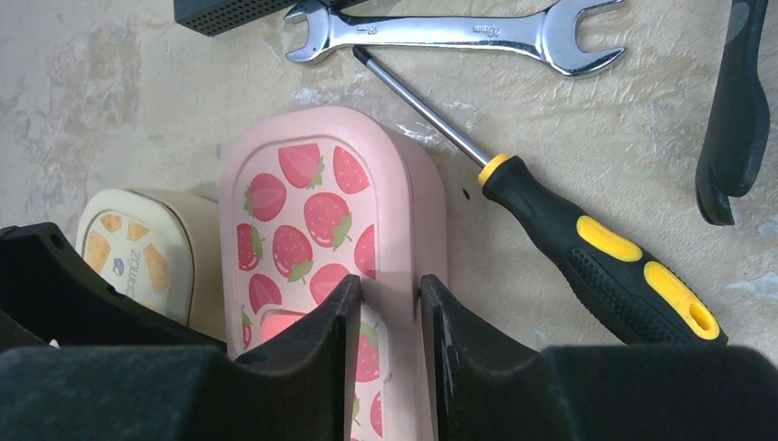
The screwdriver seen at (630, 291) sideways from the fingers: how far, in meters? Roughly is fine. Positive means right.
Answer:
0.08
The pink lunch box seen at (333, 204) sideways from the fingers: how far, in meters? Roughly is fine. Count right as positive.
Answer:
-0.02
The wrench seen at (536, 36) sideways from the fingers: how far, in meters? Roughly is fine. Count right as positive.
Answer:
0.06
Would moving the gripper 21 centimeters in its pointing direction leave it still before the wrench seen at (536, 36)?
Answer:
Nope
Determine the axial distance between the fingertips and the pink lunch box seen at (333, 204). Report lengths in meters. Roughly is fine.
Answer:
0.03
